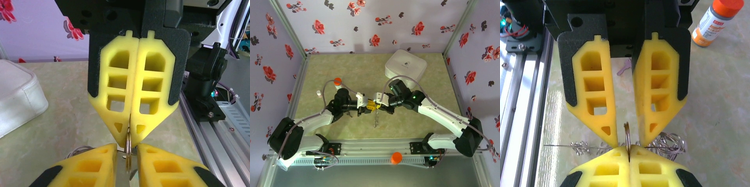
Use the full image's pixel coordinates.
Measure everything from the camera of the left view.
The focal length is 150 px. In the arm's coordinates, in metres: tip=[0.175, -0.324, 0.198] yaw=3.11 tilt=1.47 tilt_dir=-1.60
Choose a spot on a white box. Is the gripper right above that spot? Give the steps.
White box: at (15, 97)
Going straight down, the gripper lands at: (126, 141)
Offset right in the picture ≈ -0.248 m
Offset up in the picture ≈ 0.198 m
Picture right, in the arm's axes = (cos(yaw), sin(yaw)) = (cos(3.11), sin(3.11)) = (-1.000, 0.032)
Picture up, in the arm's axes = (-sin(yaw), cos(yaw)) = (-0.032, -1.000)
Move = offset right × picture right + offset up × picture up = -0.248 × (-1.000, 0.032) + 0.198 × (-0.032, -1.000) = (0.242, -0.206) m
Goal = tip + move = (0.175, -0.324) + (0.242, -0.206) = (0.417, -0.530) m
Distance to move = √(0.242² + (-0.206)²) = 0.318 m
Lined up (within 0.02 m)? 0.318 ≥ 0.02, so no
